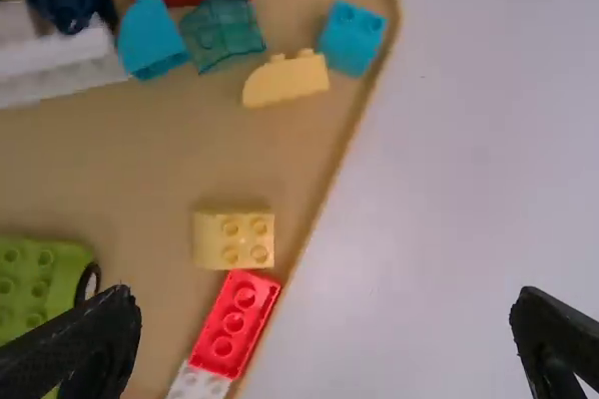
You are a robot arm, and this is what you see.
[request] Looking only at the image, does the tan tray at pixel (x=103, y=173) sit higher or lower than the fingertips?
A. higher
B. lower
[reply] A.
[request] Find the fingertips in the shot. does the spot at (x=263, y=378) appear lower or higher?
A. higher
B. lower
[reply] B.
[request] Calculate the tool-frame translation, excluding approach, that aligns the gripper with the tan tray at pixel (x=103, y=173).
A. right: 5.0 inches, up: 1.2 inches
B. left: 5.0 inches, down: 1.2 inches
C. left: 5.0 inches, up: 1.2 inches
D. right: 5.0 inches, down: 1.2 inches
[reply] B.
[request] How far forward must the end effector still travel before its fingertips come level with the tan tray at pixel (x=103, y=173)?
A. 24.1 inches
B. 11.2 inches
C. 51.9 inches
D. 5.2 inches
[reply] D.
